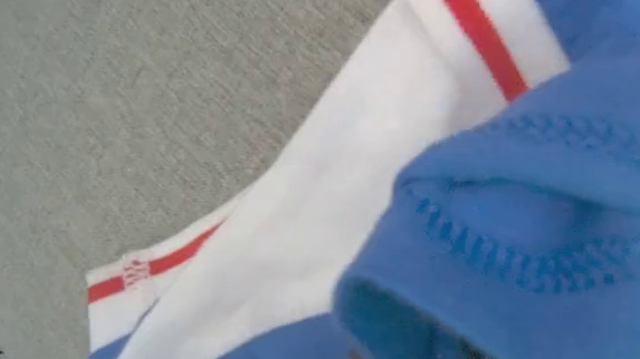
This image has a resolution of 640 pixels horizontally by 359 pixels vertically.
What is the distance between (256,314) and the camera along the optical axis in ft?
0.41

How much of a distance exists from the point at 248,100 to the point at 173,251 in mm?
44

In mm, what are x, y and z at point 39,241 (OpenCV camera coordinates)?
(-85, 20, 186)

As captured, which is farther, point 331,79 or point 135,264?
point 135,264

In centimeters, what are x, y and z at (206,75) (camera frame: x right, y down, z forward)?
(-2.8, -2.7, 15.0)

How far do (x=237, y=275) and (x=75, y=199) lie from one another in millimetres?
73

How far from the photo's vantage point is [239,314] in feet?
0.42

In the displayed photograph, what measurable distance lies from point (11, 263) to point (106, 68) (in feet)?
0.25

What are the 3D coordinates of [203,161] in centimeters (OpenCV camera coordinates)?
(-2.9, -0.5, 14.9)

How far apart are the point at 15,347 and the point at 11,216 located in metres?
0.04

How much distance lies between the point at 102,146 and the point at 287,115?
0.06 m

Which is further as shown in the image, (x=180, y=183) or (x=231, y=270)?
(x=180, y=183)

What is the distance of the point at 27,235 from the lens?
0.19 meters

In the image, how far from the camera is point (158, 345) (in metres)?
0.13

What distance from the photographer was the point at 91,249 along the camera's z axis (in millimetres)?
173

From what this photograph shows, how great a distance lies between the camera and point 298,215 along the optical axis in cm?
12.3

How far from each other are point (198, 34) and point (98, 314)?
3.07 inches

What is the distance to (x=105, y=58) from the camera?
6.67 inches

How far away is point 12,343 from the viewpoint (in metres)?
0.20

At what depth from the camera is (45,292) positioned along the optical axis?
0.609 feet
